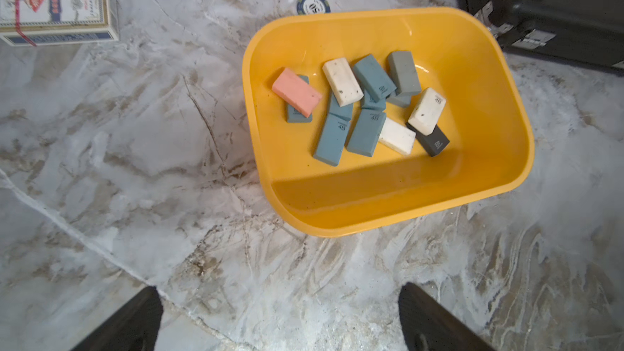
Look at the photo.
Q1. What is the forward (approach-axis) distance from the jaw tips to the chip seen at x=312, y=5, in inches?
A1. Something like 10 in.

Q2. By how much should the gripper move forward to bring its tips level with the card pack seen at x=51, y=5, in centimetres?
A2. Around 18 cm forward.

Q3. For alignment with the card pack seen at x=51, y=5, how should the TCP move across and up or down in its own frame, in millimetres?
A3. Move 200 mm left and 107 mm up.

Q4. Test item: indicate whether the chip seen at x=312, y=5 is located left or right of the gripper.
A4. Right, no doubt.

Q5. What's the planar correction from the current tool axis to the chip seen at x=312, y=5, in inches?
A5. You'd move 1 in right and 4 in up.

